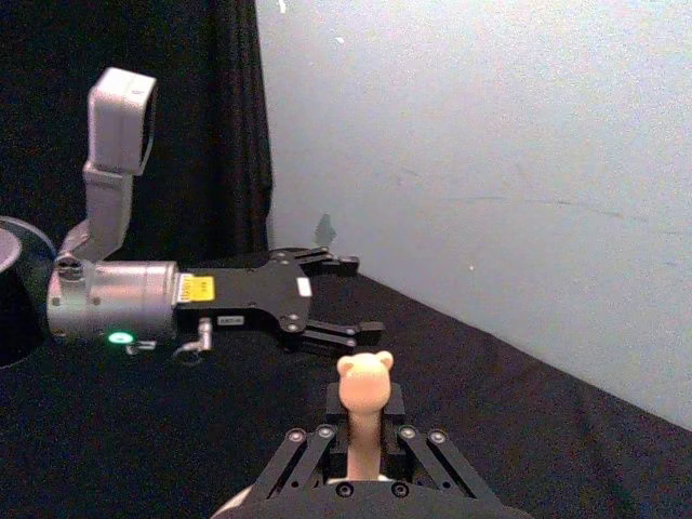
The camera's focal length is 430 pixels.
Pixel x=70, y=131 is at a depth of 77.4cm.
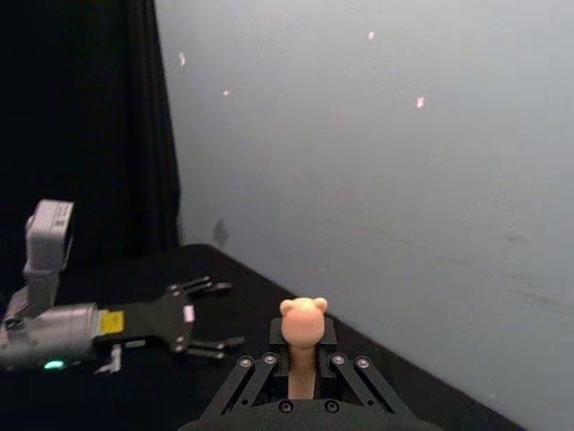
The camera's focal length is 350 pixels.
Pixel x=31, y=65 is at a depth of 77.6cm.
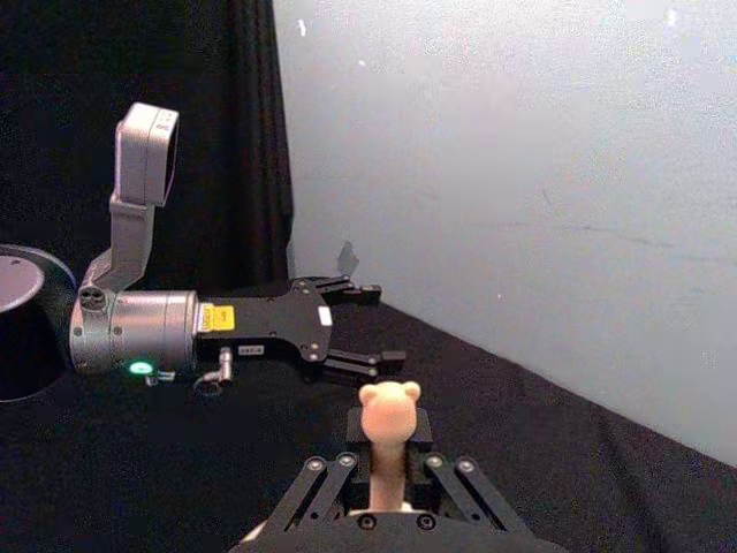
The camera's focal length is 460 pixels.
Pixel x=297, y=432 is at a depth of 43.7cm.
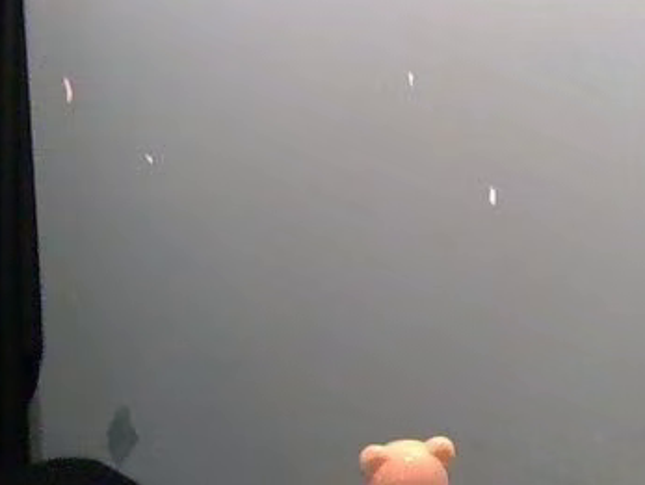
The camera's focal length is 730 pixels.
Pixel x=471, y=209 is at a depth of 52.6cm.
